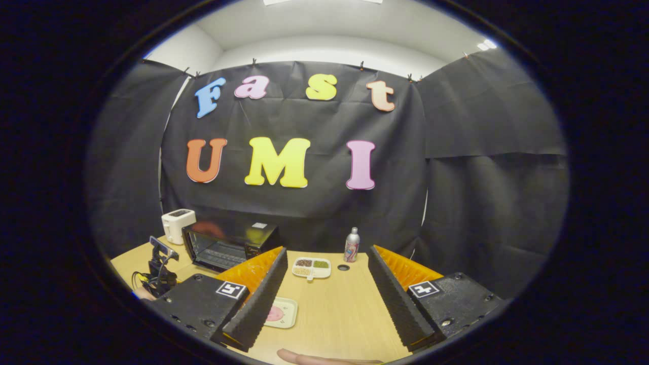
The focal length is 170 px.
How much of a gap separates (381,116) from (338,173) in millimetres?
513

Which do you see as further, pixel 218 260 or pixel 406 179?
pixel 406 179

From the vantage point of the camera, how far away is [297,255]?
74.8cm

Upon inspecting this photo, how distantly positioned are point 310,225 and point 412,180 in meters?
0.705

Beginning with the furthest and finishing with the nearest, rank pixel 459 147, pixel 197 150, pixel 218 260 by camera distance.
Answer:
1. pixel 197 150
2. pixel 459 147
3. pixel 218 260

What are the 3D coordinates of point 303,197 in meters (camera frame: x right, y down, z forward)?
(-0.118, 0.075, 0.880)

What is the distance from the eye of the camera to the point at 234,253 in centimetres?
57.2

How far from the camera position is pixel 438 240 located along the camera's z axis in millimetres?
766

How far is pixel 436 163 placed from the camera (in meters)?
0.851

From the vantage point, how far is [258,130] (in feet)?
2.773

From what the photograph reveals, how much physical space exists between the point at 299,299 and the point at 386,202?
76.0 cm

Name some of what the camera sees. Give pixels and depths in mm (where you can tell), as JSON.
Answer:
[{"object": "oven", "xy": [227, 246]}, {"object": "plate", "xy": [289, 306], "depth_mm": 360}]

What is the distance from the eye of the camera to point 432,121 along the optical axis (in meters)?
0.849

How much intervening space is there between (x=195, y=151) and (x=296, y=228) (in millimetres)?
862

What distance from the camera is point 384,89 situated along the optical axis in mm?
905

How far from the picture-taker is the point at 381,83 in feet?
2.953

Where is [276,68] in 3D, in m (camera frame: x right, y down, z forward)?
(-0.337, -0.911, 0.806)

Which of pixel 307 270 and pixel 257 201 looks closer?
pixel 307 270
